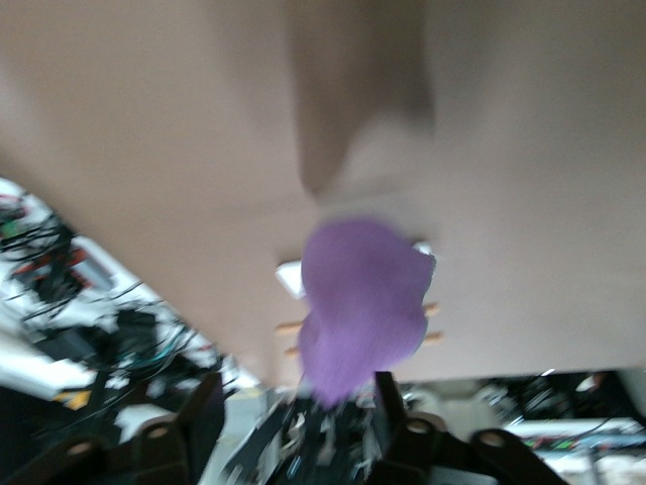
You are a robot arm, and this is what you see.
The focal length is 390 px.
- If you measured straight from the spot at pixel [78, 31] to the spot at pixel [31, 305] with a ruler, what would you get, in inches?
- It comes to 25.8 in.
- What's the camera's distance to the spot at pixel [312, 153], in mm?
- Close to 439 mm.
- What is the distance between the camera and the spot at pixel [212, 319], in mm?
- The camera is 829 mm from the spot at pixel [212, 319].
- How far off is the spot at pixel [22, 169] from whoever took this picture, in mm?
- Somewhere near 464 mm.
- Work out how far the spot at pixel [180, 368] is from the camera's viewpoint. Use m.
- 0.998 m or so.
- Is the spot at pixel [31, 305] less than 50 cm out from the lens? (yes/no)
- No
